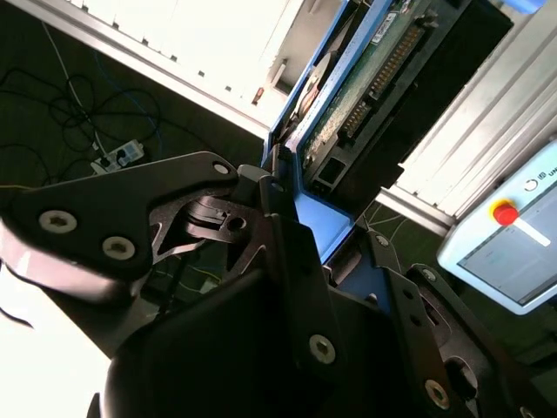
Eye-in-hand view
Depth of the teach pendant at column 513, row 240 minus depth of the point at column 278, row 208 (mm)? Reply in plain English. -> by 416 mm
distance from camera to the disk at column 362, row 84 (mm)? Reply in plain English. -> The camera is 126 mm from the disk at column 362, row 84.
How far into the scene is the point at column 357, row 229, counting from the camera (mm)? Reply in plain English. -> Maybe 136 mm.
